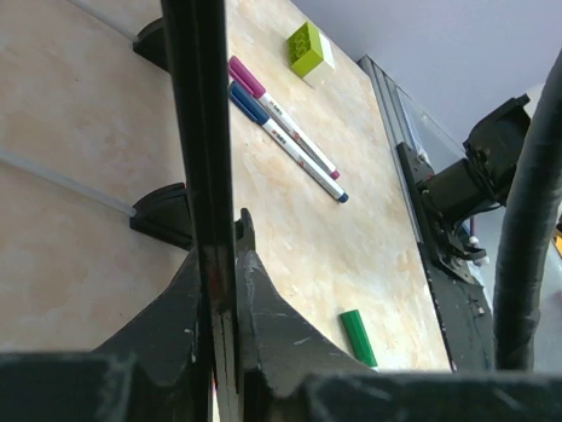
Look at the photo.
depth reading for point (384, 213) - 54 centimeters
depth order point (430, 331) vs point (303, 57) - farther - Point (303, 57)
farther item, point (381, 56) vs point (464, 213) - Point (381, 56)
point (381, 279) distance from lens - 45 centimeters
